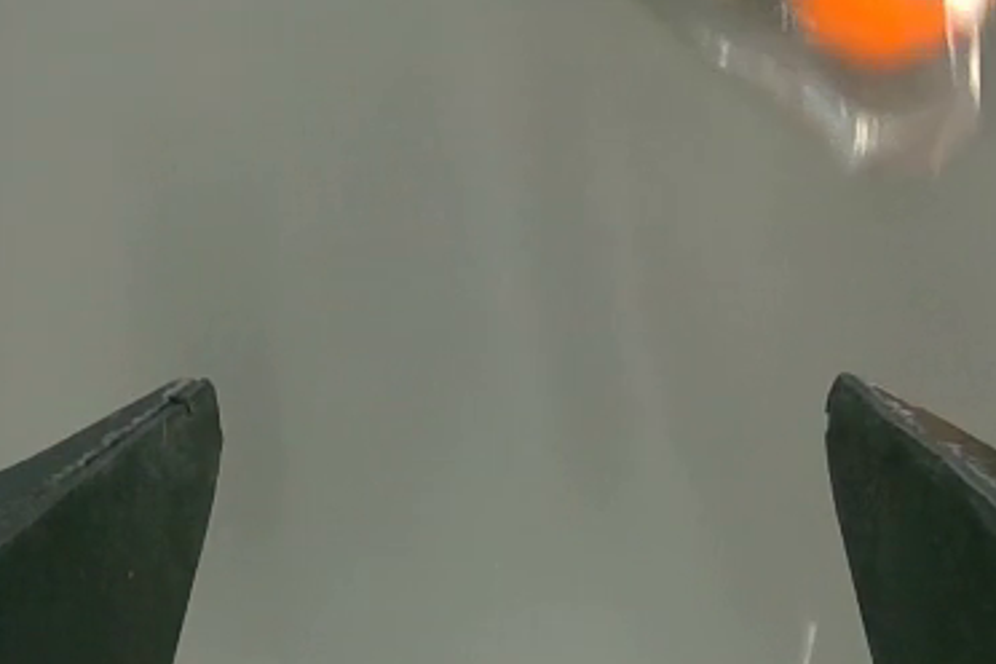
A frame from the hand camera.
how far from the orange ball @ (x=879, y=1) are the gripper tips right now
The fingertips are 25.1cm from the orange ball @ (x=879, y=1).
